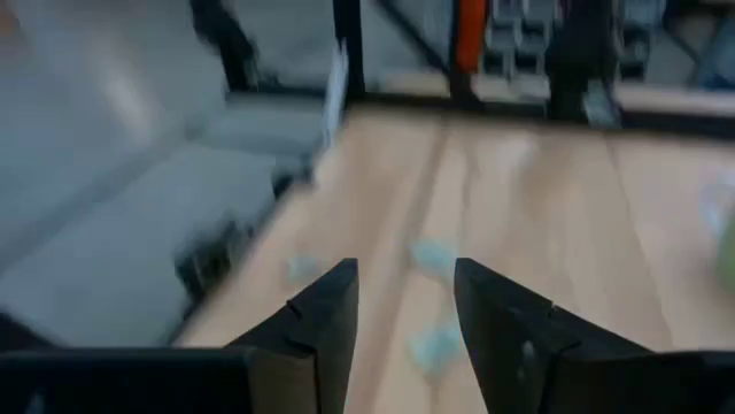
Q1. Taking depth into account, what's the distance between the surface at (75, 184) and the surface at (113, 102)? (Unit: feet) Just the number.
A1. 3.6

Q2. Compare the surface at (113, 102) with the surface at (28, 239): which one is closer to the camera?
A2. surface at (28, 239)

Q3. Depth to the surface at (517, 46), please. (Unit: feet) Just the number.
A3. 7.0

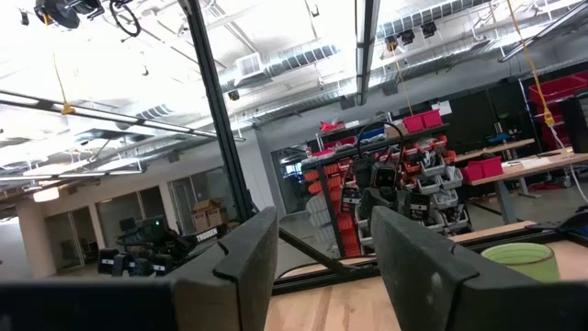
Q4. Taking depth into account, what's the distance between the surface at (97, 135) and the surface at (496, 291)? (Unit: feet) Just the number.
A4. 16.1

Q5. Compare the surface at (17, 217) with the surface at (107, 62): which one is closer to the camera?
A5. surface at (107, 62)

Q6. Depth to the surface at (288, 109), please. (Unit: feet) Just the number.
A6. 15.8

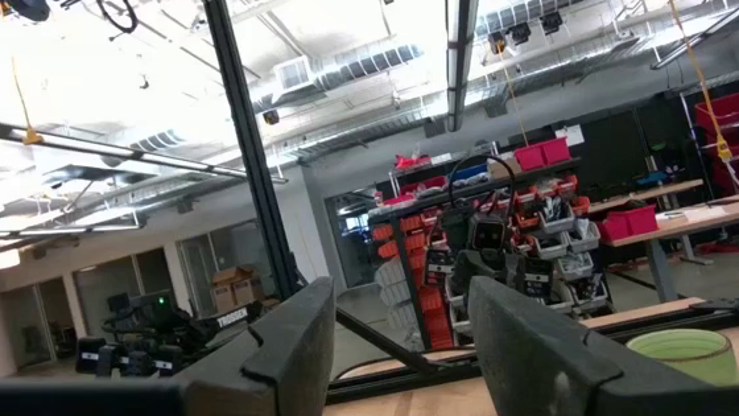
Q7. Taking depth into account, what's the distance between the surface at (597, 272) and the surface at (161, 134)? (Unit: feet) Just the number.
A7. 11.4

Q8. Compare the surface at (511, 140) with the surface at (688, 139): which one is closer to the camera?
A8. surface at (688, 139)

Q9. Depth to the surface at (622, 85), please. (Unit: feet) Just the number.
A9. 14.6

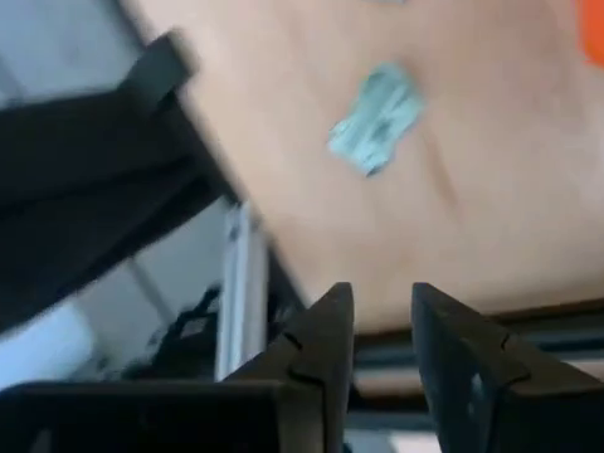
Q10. Taking depth into account, what's the distance between the surface at (422, 346) and the surface at (277, 45)? (Unit: feet) Just the number.
A10. 0.6

Q11. Compare the surface at (447, 434) with the surface at (161, 354): which one is closer to the camera?
A11. surface at (447, 434)

Q12. Depth to the surface at (342, 126), please. (Unit: feet) Just the number.
A12. 0.7

